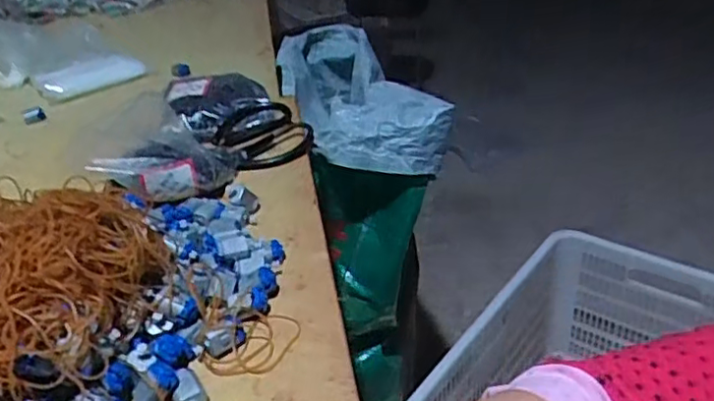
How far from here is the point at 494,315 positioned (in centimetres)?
106.1

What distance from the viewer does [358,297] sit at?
2.548 ft

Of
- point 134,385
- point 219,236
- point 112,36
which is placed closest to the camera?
point 134,385

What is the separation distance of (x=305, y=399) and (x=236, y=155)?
315mm

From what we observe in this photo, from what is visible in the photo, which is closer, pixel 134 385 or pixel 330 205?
pixel 134 385

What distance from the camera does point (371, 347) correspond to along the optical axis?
829mm

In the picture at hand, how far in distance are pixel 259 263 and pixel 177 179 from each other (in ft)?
0.437

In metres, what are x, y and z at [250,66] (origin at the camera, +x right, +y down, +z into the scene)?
(-0.170, -0.214, 1.003)

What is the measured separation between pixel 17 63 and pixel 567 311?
107.0cm

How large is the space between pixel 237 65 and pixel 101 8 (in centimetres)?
41.4

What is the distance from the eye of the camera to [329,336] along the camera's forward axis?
440 millimetres

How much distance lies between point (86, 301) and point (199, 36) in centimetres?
87.0

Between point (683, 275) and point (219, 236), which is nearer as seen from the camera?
point (219, 236)

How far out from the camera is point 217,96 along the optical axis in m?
0.718

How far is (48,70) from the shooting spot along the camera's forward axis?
89.1cm

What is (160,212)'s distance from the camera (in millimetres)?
515

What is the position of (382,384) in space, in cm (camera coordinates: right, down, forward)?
(3.4, 25.0, 85.0)

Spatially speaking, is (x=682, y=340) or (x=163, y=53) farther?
(x=163, y=53)

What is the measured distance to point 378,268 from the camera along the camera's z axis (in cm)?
76.2

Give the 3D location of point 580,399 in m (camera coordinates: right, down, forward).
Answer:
(0.095, 0.085, 0.267)

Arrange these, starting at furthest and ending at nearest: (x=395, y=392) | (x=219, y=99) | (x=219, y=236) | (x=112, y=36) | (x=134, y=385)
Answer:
1. (x=112, y=36)
2. (x=395, y=392)
3. (x=219, y=99)
4. (x=219, y=236)
5. (x=134, y=385)

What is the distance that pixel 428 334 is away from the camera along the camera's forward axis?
142.0cm

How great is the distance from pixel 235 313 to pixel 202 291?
0.036m
